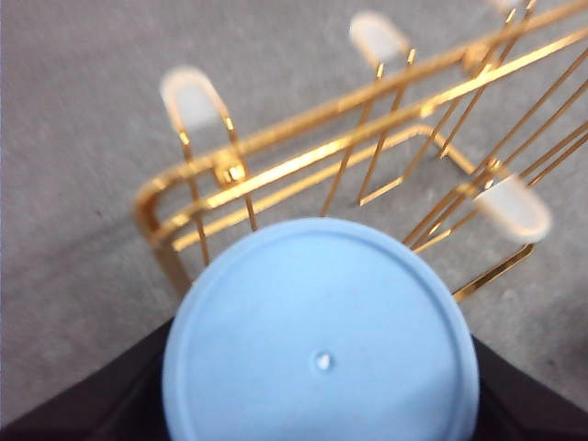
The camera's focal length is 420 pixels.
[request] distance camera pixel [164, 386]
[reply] That's 7.1cm.
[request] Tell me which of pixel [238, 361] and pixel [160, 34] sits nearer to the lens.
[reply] Going with pixel [238, 361].
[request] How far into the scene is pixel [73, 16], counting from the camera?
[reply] Somewhere near 36.8cm.
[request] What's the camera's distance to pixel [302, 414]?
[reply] Somewhere near 7.2cm.
